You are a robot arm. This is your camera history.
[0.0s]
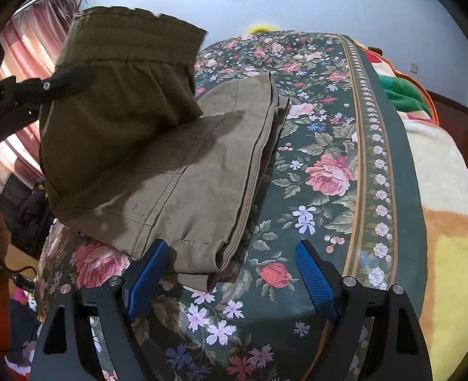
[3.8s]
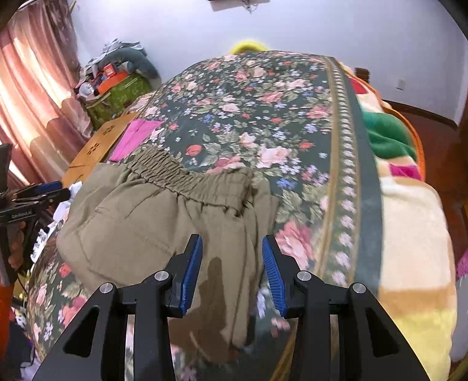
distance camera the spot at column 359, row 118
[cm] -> ~25.7 centimetres
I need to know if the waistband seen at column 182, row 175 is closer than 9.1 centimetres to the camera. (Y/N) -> N
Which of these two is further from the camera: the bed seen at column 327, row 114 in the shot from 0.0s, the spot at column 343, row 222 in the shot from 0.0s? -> the bed seen at column 327, row 114 in the shot from 0.0s
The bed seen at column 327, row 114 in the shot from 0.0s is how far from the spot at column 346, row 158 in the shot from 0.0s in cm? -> ~10.3 centimetres
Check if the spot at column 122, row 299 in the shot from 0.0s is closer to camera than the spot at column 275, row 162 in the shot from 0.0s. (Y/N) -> Y
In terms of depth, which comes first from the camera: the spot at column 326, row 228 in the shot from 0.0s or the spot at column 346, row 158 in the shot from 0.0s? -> the spot at column 326, row 228 in the shot from 0.0s
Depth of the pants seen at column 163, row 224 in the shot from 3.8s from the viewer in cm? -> ~16.1 centimetres
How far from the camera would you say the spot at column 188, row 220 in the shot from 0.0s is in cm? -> ~12.2 centimetres
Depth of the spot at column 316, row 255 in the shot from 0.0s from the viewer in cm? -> ~8.9 centimetres
